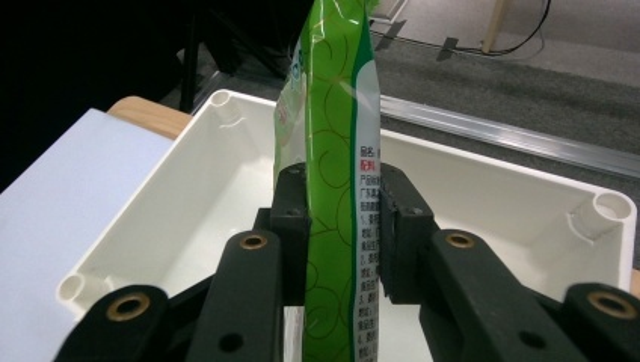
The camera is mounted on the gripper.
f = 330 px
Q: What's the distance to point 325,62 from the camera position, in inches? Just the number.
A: 3.1
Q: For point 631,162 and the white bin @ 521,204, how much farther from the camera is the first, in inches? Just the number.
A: 30.2
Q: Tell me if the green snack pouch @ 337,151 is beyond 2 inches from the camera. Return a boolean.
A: True
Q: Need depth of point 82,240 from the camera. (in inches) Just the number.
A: 13.0
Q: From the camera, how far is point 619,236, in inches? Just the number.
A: 6.6
